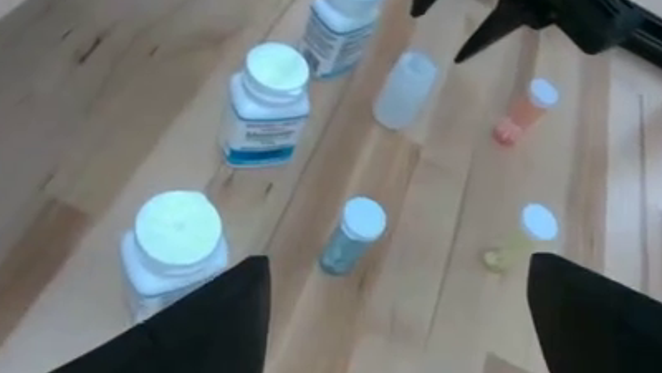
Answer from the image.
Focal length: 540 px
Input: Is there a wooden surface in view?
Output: Yes, there is.
Input: In this image, is pixel 30,121 over 20 inches away from the camera?
Output: no
Input: Pixel 537,188 vs pixel 206,168, which is nearer the lens?
Output: pixel 206,168
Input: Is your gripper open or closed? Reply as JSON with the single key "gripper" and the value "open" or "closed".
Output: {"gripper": "open"}
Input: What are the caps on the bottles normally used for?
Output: Closing the bottles.
Input: what is the distance from camera to the white cap seen at 172,239 minus the distance to pixel 656,340
I need it in inches.
Output: 7.2 inches
